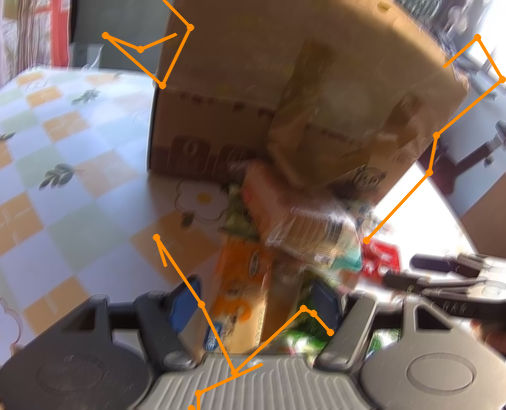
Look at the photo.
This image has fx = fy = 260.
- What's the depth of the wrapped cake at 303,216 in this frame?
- 185 mm.
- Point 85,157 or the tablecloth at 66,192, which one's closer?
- The tablecloth at 66,192.
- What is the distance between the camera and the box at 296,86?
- 195 mm.
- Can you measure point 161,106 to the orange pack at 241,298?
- 161 mm.
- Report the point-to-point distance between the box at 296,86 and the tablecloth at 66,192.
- 225 mm.
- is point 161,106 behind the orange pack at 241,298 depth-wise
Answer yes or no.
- Yes.
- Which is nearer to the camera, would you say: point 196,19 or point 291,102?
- Point 196,19.
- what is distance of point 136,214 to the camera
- 218 mm.
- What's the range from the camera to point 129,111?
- 313 mm.
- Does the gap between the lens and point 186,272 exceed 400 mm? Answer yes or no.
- No.
